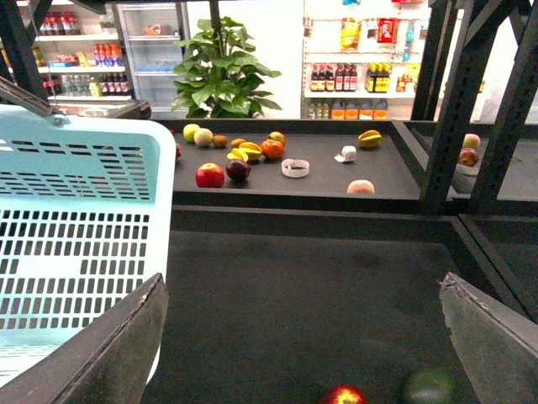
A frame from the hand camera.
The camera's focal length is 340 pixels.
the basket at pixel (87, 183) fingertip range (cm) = 41.0
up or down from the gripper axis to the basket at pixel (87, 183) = down
